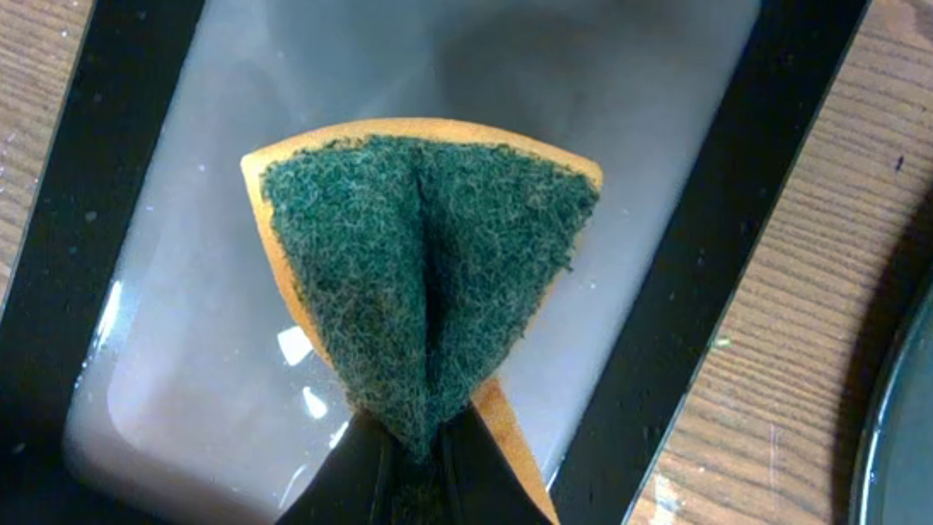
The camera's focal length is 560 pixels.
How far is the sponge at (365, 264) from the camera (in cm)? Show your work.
Actual span ≈ 4.7 cm
Opposite edges: (259, 229), (529, 320)
Apparent span = √((529 - 259)² + (320 - 229)²) = 285 px
Distance = focal length × actual span / apparent span = 560 × 4.7 / 285 = 9.2 cm
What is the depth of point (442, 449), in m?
0.071
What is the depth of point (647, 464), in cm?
15.0
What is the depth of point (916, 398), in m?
0.180
